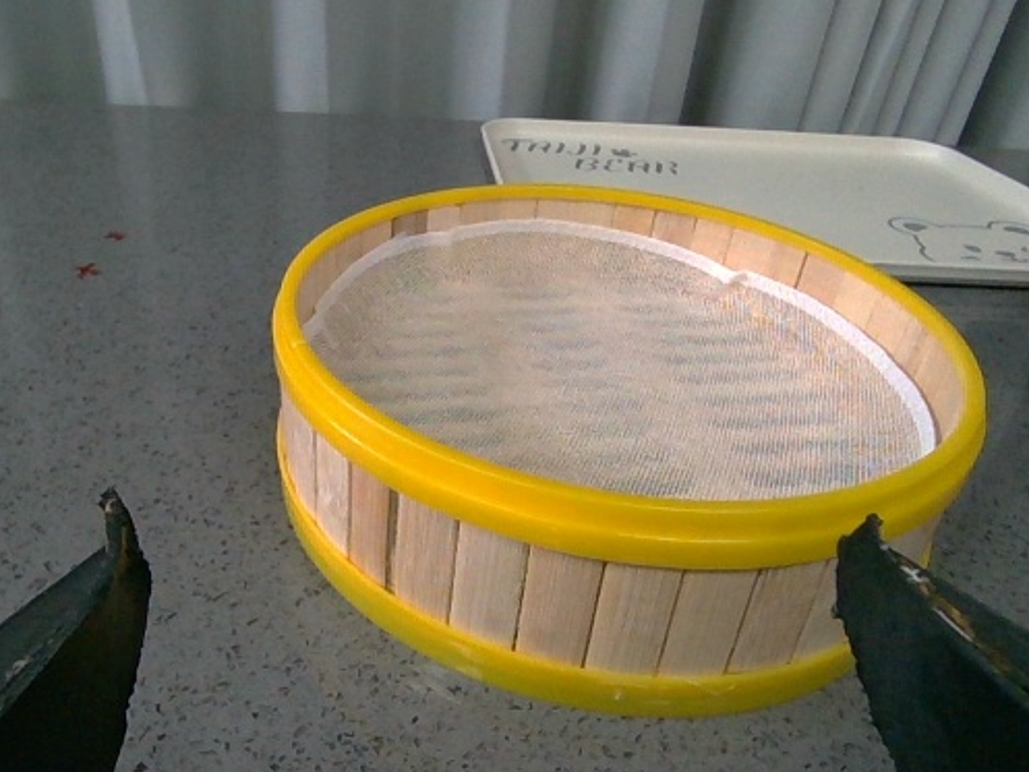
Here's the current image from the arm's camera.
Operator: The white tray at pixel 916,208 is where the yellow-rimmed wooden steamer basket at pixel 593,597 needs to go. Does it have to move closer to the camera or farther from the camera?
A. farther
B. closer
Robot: A
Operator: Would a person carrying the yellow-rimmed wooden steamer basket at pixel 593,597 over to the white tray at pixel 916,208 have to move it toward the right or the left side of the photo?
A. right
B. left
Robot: A
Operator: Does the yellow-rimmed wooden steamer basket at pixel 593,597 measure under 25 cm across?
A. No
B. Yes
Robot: B
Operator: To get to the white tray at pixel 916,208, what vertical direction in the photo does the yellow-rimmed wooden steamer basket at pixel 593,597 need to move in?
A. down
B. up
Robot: B
